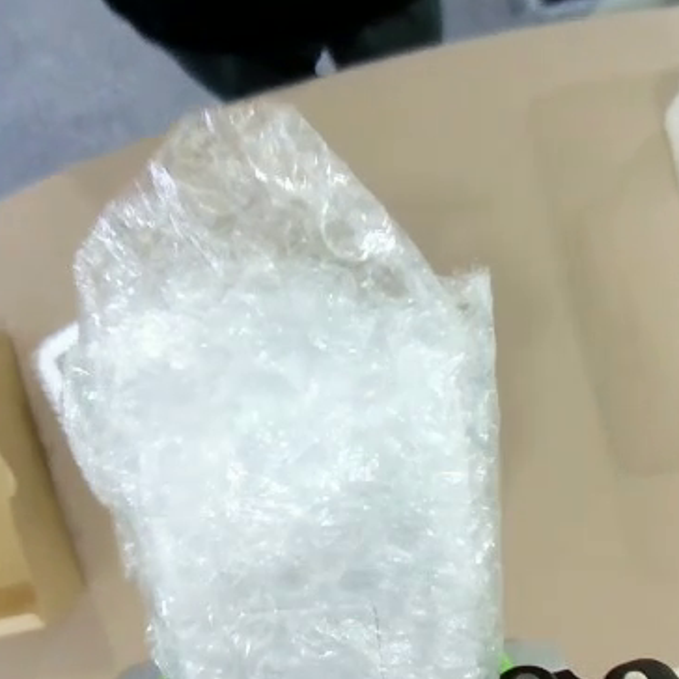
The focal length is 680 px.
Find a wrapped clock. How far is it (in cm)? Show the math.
Location: (291, 465)
Opposite edges: (86, 477), (496, 467)
Apparent size = √((496 − 86)² + (477 − 467)²) = 410 px
Actual size ≈ 5.8 cm
Distance = focal length × actual size / apparent size = 680 × 5.8 / 410 = 9.6 cm
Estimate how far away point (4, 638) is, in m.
0.59
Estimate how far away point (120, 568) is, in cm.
57.6
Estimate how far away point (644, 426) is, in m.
0.53
